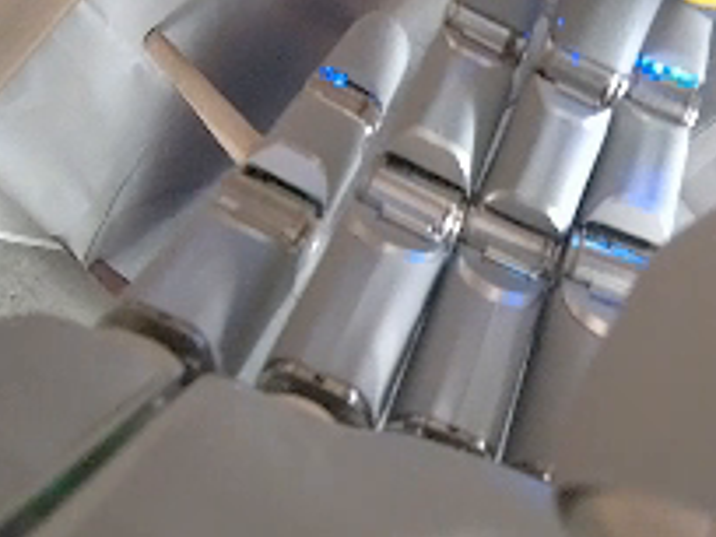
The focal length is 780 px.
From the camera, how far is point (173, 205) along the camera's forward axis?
0.700m

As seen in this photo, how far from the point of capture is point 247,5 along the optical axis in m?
0.607

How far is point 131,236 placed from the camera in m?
0.720

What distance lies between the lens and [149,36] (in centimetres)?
64.1

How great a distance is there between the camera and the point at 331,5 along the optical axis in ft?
1.929

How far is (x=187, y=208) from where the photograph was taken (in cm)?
69.7

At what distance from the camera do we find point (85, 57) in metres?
0.665

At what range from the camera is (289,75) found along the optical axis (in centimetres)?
62.3

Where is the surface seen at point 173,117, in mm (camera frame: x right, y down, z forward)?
(-137, -112, 668)

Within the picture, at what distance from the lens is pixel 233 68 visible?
63.3 centimetres
